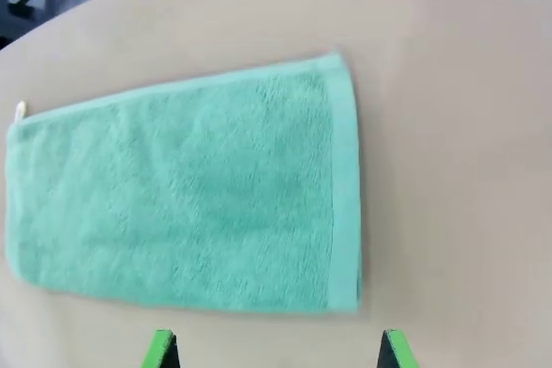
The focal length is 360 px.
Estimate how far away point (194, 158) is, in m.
0.258
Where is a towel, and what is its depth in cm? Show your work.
Location: (189, 190)
Endpoints: (183, 81), (183, 307)
Apparent span = 307 - 81 = 226 px
True span ≈ 17.1 cm
Depth = focal length * true span / apparent span = 360 * 17.1 / 226 = 27.2 cm
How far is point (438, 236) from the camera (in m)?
0.221
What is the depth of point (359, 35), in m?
0.206
